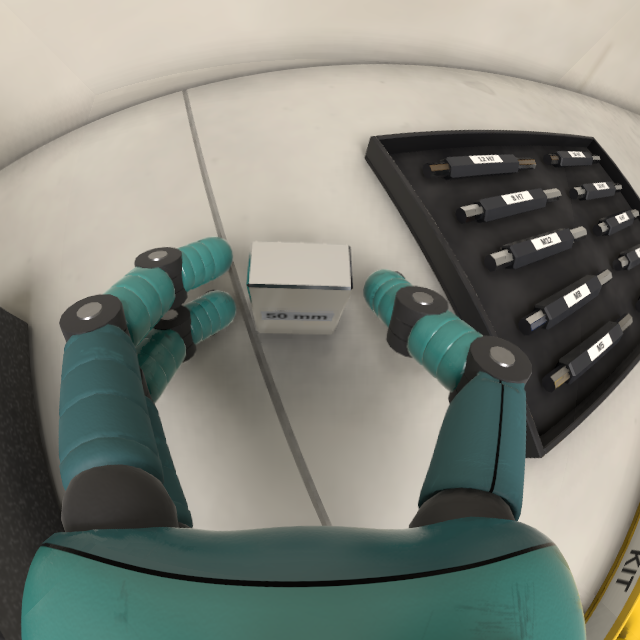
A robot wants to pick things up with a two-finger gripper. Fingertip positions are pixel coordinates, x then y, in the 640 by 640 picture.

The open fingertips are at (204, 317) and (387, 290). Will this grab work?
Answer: Yes

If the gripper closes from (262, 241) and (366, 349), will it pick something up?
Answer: Yes

